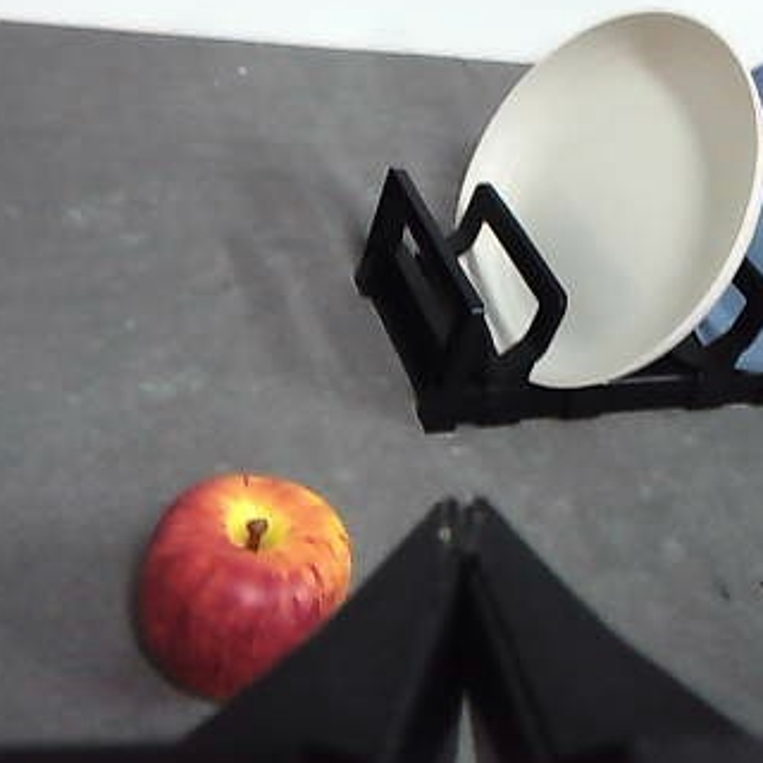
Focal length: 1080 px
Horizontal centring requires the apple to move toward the right.
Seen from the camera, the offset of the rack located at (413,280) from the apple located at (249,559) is 0.046 m right, 0.099 m up and 0.193 m forward.
